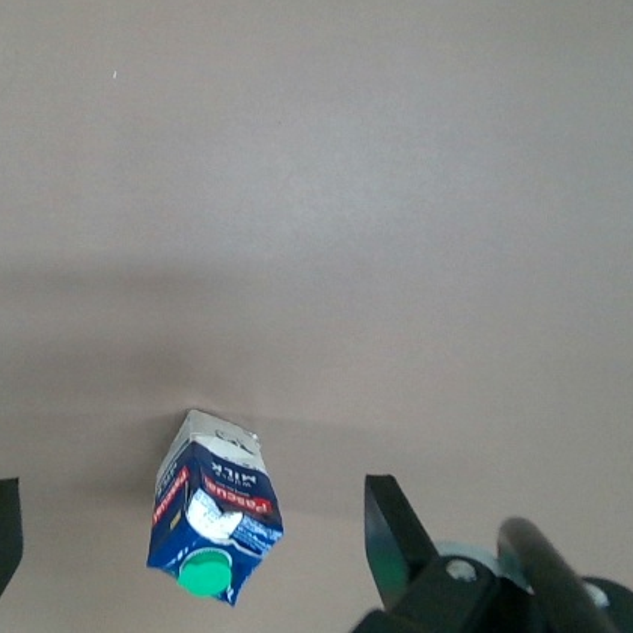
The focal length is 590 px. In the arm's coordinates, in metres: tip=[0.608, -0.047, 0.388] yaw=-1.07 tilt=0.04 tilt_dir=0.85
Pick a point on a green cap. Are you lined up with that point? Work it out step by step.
Green cap: at (205, 571)
Going straight down, the gripper lands at: (222, 305)
Gap right in the image ≈ -0.008 m
Gap up in the image ≈ -0.146 m
Image right, in the arm's axes = (cos(yaw), sin(yaw)) = (cos(-1.07), sin(-1.07)) = (0.480, -0.877)
Image up, in the arm's axes = (-sin(yaw), cos(yaw)) = (0.877, 0.480)
Move = gap right * image right + gap up * image up = -0.008 * (0.480, -0.877) + (-0.146) * (0.877, 0.480) = (-0.132, -0.063) m
New position = tip + move = (0.608, -0.047) + (-0.132, -0.063) = (0.476, -0.110) m
Length of the move = sqrt((-0.132)^2 + (-0.063)^2) = 0.146 m
Lined up (within 0.02 m)? 0.146 >= 0.02, so no
